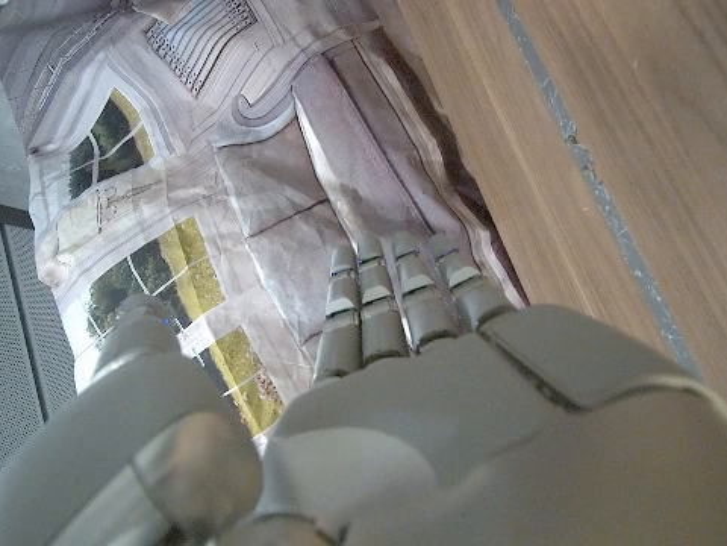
In the real scene, pixel (187, 323) and pixel (270, 361) are separated by 14.1 centimeters, point to point.
distance from pixel (639, 337) to pixel (41, 266) is roughly 90.2 centimeters
Pixel (562, 38) sits 23.6 centimeters from the camera.
In this image, the depth of pixel (270, 361) is roughly 51.9 centimeters.
